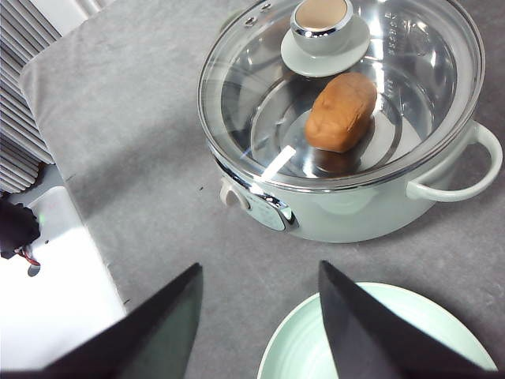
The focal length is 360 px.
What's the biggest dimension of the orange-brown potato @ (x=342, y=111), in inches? 3.3
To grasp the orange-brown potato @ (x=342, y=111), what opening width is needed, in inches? 2.3
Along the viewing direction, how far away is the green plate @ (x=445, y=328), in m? 0.307
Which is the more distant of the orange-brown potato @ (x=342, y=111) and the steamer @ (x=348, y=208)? orange-brown potato
